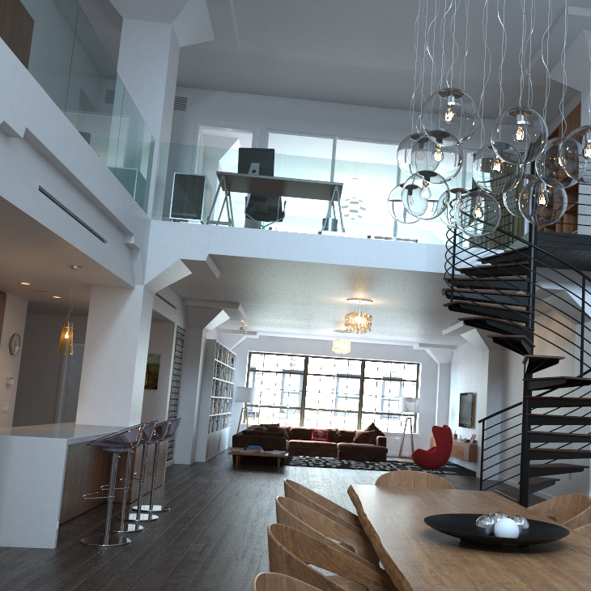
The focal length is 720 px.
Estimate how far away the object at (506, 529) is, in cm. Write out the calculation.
Edges: (493, 529), (519, 529)
True size ≈ 10.3 cm
Size in the image = 519 - 493 = 26 px
Distance = focal length * true size / size in the image = 720 * 10.3 / 26 = 285.2 cm
